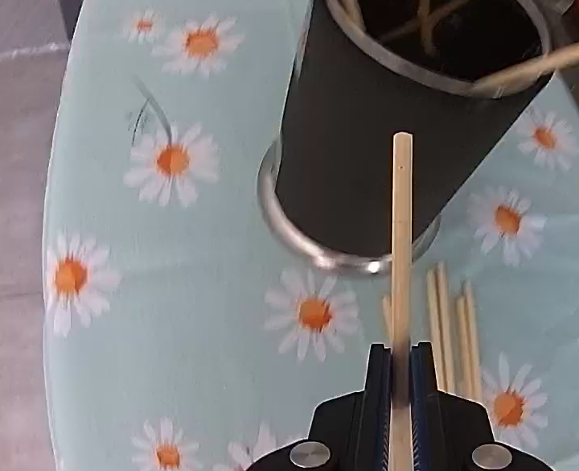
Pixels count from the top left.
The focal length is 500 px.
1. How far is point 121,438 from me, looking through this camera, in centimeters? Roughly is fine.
25
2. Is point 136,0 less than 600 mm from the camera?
yes
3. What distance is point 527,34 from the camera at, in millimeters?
191
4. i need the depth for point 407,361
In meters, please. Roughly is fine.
0.12
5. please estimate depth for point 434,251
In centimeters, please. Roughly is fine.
31
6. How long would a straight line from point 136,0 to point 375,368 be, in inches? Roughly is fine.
15
